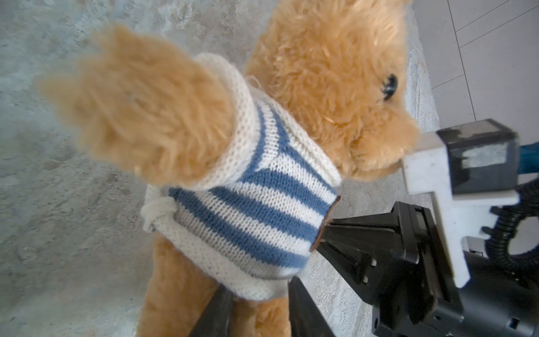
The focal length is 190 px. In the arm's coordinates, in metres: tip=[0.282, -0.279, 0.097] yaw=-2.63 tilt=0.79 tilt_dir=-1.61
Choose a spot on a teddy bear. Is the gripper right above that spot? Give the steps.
Teddy bear: at (244, 146)
Where the gripper would land: (258, 288)
Error right in the picture: about -0.023 m
Error up in the picture: about 0.055 m
Picture right, in the arm's axes = (cos(yaw), sin(yaw)) = (cos(-2.63), sin(-2.63)) = (-0.872, -0.490)
Picture up, in the arm's axes = (-sin(yaw), cos(yaw)) = (0.490, -0.872)
Move = error right * picture right + error up * picture up = -0.023 * (-0.872, -0.490) + 0.055 * (0.490, -0.872) = (0.047, -0.037) m
New position = tip + move = (0.282, -0.279) + (0.047, -0.037) = (0.329, -0.316) m
Length of the move = sqrt(0.047^2 + (-0.037)^2) = 0.060 m
Lined up (within 0.02 m)? 0.060 >= 0.02, so no
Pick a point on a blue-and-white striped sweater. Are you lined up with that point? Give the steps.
Blue-and-white striped sweater: at (253, 213)
Where the gripper would land: (258, 288)
Error right in the picture: about -0.012 m
Error up in the picture: about 0.034 m
Picture right, in the arm's axes = (cos(yaw), sin(yaw)) = (cos(-2.63), sin(-2.63)) = (-0.872, -0.490)
Picture up, in the arm's axes = (-sin(yaw), cos(yaw)) = (0.490, -0.872)
Move = error right * picture right + error up * picture up = -0.012 * (-0.872, -0.490) + 0.034 * (0.490, -0.872) = (0.027, -0.024) m
New position = tip + move = (0.282, -0.279) + (0.027, -0.024) = (0.309, -0.303) m
Length of the move = sqrt(0.027^2 + (-0.024)^2) = 0.036 m
Lined up (within 0.02 m)? 0.036 >= 0.02, so no
